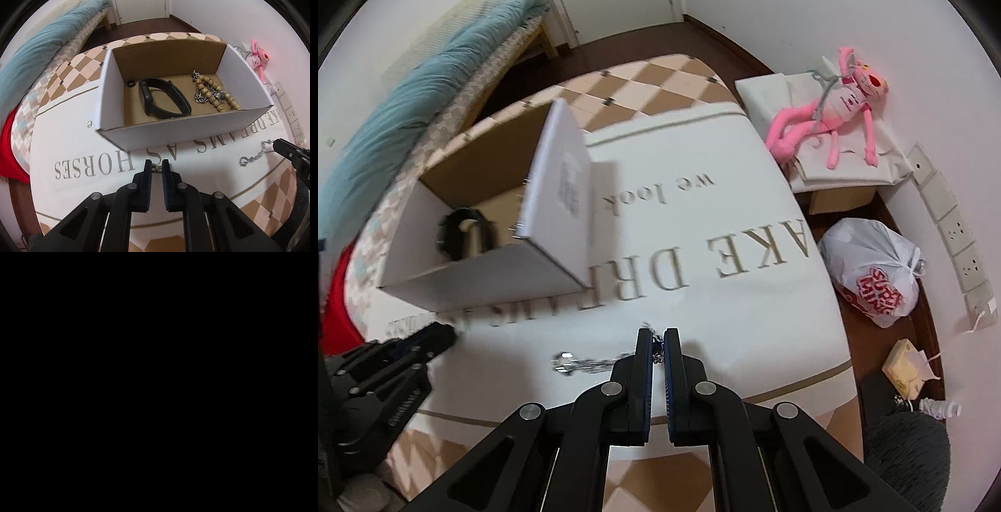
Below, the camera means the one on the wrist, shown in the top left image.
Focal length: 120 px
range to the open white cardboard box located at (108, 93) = 11cm.
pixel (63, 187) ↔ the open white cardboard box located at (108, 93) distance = 16cm.
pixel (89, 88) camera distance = 19cm.
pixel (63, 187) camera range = 13cm.
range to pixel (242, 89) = 13cm.
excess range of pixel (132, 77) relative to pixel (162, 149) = 3cm.
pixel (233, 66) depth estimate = 13cm.
